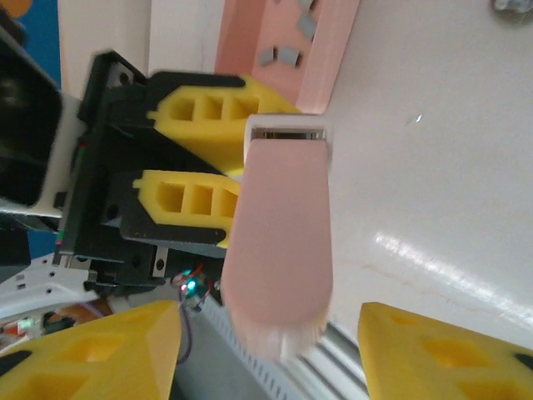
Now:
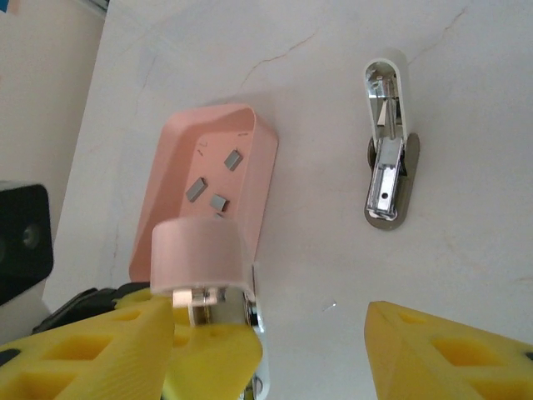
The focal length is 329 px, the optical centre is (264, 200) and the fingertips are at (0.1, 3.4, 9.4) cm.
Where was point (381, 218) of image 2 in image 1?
[509, 11]
